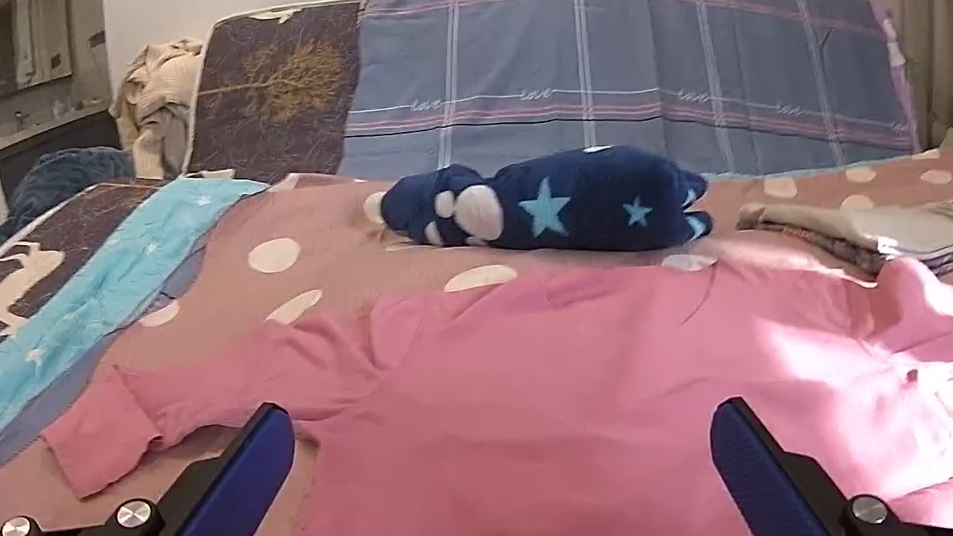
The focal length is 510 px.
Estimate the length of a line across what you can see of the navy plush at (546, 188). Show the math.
True size ≈ 9.4 cm
Endpoints: (546, 156), (546, 247)
Size in the image = 247 − 156 = 91 px
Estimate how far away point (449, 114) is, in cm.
108.1
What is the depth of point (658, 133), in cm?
102.3
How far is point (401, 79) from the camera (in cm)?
111.8
